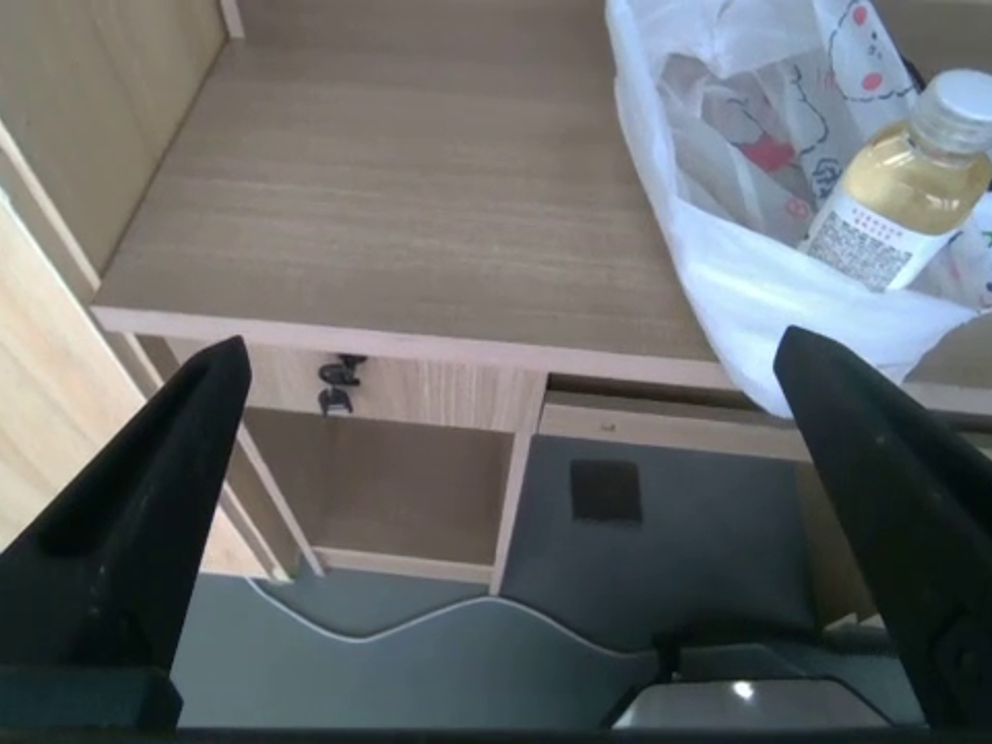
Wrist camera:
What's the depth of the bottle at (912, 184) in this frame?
32.5 cm

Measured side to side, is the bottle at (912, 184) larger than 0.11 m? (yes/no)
no

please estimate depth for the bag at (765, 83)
54.4 cm

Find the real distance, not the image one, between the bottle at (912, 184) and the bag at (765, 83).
26.5 cm

